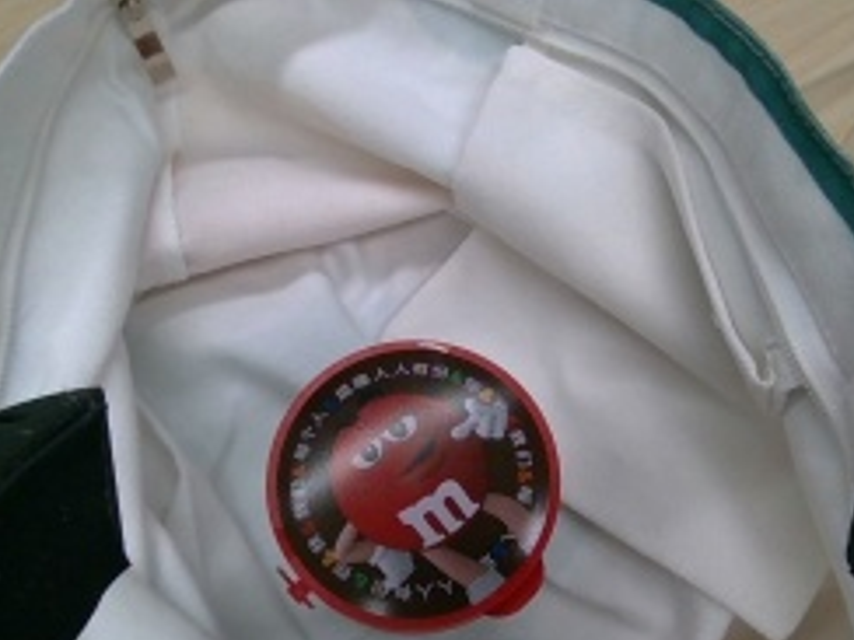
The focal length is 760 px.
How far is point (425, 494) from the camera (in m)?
0.161
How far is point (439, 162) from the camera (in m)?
0.232
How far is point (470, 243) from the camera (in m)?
0.254
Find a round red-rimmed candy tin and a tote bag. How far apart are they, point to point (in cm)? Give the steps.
Round red-rimmed candy tin: pixel (411, 491), depth: about 16.1 cm
Tote bag: pixel (267, 183), depth: about 24.7 cm
Difference in the image plane: about 10.4 cm
Depth difference = 24.7 - 16.1 = 8.6 cm
Total distance = sqrt(difference in the image plane^2 + depth difference^2) = sqrt(10.4^2 + 8.6^2) = 13.5 cm
